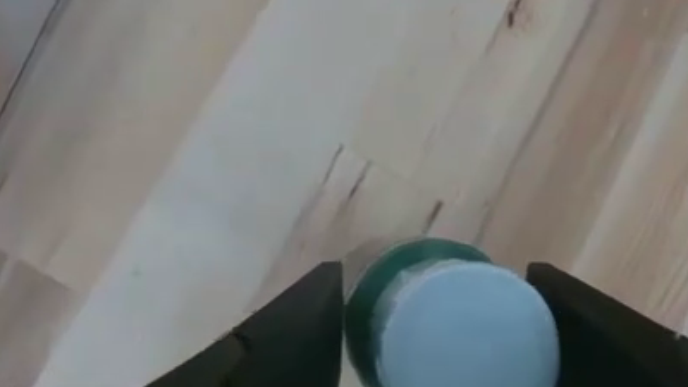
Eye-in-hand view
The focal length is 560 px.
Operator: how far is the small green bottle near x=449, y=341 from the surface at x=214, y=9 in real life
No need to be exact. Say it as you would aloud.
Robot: Fifteen centimetres.
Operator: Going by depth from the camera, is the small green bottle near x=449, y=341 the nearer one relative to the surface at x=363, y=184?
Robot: Yes.
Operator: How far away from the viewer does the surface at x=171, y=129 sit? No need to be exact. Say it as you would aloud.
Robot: Eighteen centimetres.
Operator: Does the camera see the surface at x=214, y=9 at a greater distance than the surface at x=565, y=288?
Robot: Yes.
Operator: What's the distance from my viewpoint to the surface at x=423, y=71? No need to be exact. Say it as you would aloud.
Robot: Nineteen centimetres.
